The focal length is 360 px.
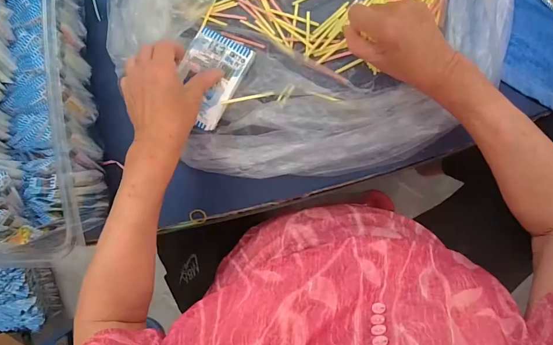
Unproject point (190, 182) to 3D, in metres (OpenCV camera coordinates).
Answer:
(-0.107, 0.014, 0.442)

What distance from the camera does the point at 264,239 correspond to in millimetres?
402

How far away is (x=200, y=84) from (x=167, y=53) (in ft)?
0.16

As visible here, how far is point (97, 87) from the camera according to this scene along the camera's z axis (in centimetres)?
44.9

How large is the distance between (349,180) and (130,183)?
0.780 feet

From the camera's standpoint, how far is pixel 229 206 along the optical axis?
1.421 ft

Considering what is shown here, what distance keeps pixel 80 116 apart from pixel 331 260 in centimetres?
35.7

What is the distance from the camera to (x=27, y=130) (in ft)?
1.22

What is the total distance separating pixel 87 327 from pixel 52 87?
0.26 metres

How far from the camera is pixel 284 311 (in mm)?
267

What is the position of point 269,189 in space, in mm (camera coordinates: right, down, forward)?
(-7, 19, 419)

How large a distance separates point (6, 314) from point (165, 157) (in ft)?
4.32

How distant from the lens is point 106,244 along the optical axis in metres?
0.32

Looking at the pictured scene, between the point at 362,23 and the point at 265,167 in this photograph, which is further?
the point at 265,167

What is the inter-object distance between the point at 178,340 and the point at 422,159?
31.6cm

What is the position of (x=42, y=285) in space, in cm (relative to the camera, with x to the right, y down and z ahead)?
(-83.4, 45.6, 107.6)

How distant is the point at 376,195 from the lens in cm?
97.6

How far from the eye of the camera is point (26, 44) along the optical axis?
0.36m

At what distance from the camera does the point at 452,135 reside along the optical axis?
1.231 ft
